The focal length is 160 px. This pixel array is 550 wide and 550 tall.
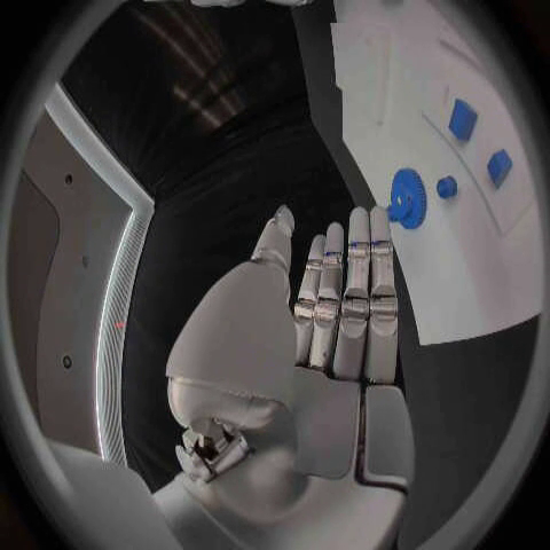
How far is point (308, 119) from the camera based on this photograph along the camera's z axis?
0.965 metres

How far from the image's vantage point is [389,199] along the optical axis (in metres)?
0.196

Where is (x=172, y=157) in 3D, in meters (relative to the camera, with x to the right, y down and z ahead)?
(-0.985, -0.901, 1.114)

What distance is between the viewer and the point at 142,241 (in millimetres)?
1270

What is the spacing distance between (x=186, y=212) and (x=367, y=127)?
1.281m

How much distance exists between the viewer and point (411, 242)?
161mm

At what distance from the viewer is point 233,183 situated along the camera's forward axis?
0.987m

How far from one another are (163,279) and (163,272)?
0.050 meters

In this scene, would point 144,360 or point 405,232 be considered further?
point 144,360

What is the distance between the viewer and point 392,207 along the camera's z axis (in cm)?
16.7

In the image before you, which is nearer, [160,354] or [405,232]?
[405,232]

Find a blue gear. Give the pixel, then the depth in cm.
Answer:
[406, 198], 13.5 cm

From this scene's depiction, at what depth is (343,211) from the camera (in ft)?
2.236

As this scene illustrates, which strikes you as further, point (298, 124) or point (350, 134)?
point (298, 124)

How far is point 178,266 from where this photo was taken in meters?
0.952

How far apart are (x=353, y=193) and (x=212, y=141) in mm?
1302

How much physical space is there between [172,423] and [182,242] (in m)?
0.972

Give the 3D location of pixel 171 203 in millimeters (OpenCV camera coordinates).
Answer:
(-1025, -571, 1250)

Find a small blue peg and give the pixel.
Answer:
[448,187]
